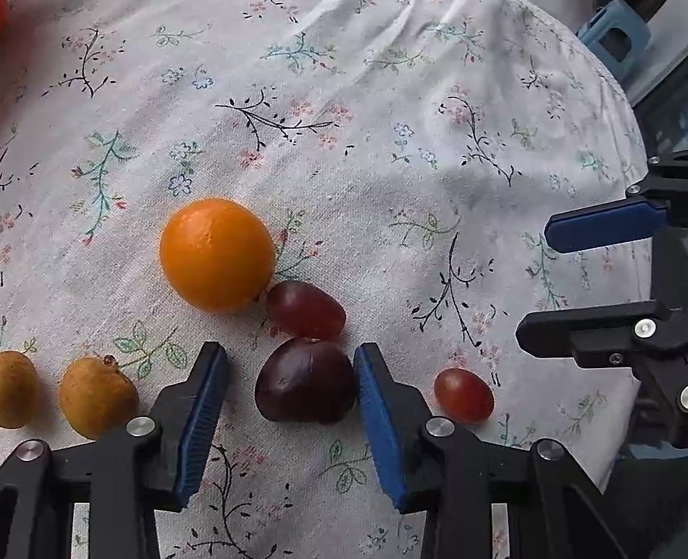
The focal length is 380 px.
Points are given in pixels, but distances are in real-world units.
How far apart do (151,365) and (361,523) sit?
0.10 meters

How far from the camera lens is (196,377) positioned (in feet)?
0.32

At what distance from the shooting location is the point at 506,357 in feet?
0.52

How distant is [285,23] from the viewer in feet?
0.58

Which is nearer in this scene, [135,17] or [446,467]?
[446,467]

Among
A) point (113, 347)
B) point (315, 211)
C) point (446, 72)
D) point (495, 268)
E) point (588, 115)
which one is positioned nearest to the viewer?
point (113, 347)

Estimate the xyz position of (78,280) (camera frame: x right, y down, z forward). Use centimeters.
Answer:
(-9.7, 0.2, 11.6)

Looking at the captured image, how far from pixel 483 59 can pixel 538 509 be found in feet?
0.80

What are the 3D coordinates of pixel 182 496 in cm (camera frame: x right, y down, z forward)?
(-3.1, 4.6, 6.4)

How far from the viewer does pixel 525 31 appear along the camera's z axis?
25.2 cm

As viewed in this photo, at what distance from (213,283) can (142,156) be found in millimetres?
74

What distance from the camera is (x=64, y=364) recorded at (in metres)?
0.11

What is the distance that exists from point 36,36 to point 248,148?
0.17m

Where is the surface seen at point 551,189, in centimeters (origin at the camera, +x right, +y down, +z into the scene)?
(12.2, -4.9, 19.4)

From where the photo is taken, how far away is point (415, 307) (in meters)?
0.15

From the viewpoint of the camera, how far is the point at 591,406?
6.54 inches

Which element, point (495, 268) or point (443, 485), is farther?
point (495, 268)

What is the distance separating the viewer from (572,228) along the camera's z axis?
0.15 metres

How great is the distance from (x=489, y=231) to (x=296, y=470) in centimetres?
13.2

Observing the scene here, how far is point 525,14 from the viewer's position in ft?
0.87

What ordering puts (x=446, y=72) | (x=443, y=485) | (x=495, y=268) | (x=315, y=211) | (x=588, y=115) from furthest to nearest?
(x=588, y=115) → (x=446, y=72) → (x=495, y=268) → (x=315, y=211) → (x=443, y=485)

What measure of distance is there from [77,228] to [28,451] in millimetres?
93

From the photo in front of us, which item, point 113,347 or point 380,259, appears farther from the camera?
point 380,259
